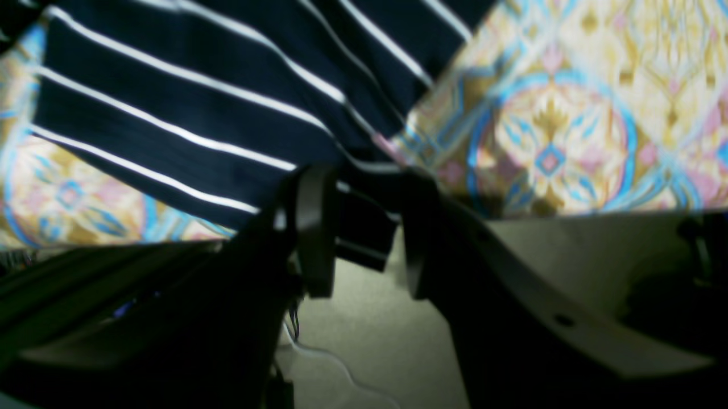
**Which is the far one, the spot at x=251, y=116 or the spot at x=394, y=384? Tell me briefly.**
Probably the spot at x=394, y=384.

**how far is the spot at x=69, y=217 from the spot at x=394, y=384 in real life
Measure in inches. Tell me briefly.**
Somewhere around 42 inches.

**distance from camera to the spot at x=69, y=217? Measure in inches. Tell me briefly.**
6 inches.

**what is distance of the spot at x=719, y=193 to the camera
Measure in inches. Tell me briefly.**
6 inches or so.

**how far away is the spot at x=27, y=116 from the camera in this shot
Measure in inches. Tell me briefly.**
About 6 inches from the camera.

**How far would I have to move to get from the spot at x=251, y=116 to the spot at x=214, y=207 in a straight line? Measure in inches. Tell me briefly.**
Somewhere around 2 inches.

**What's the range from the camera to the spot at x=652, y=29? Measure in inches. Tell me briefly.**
6 inches.

